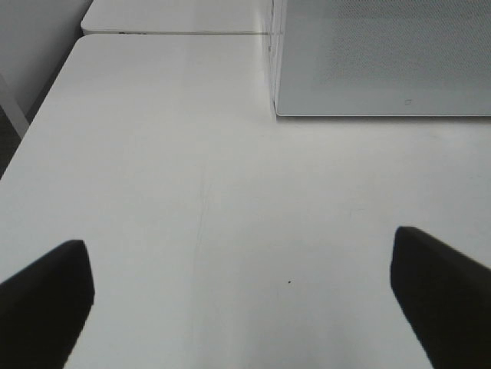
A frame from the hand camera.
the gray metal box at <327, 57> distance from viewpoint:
45.4 cm
